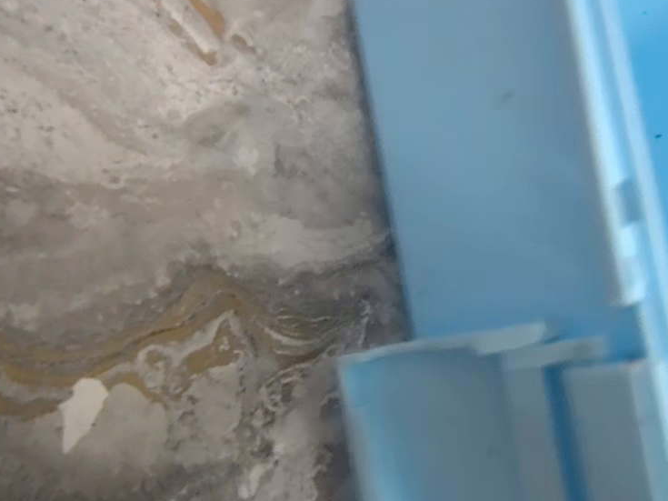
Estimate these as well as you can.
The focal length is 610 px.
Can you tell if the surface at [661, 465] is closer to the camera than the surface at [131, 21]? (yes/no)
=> yes
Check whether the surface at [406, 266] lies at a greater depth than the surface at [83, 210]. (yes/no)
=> yes
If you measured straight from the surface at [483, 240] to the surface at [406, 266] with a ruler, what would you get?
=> 31 millimetres
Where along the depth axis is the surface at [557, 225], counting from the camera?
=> 111 millimetres
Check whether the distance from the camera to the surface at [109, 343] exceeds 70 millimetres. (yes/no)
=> yes
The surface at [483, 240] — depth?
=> 130 millimetres
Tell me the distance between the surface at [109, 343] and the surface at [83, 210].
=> 26 millimetres
